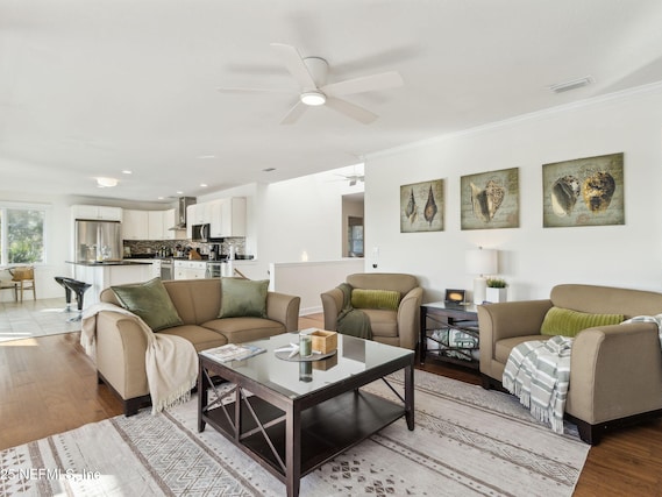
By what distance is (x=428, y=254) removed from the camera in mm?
4425

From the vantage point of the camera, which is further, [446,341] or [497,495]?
[446,341]

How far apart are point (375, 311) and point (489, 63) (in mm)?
2617

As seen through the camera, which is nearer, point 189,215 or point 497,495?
point 497,495

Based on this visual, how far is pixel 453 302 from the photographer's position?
382 centimetres

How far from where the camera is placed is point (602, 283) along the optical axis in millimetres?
3115

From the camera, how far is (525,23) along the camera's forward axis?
2069 millimetres

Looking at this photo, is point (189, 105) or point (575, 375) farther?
point (189, 105)

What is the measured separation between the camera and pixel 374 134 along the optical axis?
13.6ft

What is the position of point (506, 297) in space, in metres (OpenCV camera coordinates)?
(1.77, 0.49, 3.56)

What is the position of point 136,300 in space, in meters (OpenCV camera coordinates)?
(-1.64, 0.45, 3.13)

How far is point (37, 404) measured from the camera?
2853 mm

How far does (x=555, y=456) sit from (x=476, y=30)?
254 cm

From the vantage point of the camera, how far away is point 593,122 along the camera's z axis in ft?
10.3

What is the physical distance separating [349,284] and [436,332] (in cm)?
126

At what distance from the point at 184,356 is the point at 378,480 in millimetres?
1725

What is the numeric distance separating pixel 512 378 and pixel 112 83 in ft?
12.4

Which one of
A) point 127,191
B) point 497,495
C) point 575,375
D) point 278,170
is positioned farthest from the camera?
point 127,191

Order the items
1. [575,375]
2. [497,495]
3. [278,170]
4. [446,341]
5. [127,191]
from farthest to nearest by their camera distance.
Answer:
1. [127,191]
2. [278,170]
3. [446,341]
4. [575,375]
5. [497,495]

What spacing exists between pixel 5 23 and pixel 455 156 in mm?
3884

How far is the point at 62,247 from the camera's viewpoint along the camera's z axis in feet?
29.0

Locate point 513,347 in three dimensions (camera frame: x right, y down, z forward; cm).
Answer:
(139, 75, 268)

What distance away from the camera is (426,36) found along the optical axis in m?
2.21
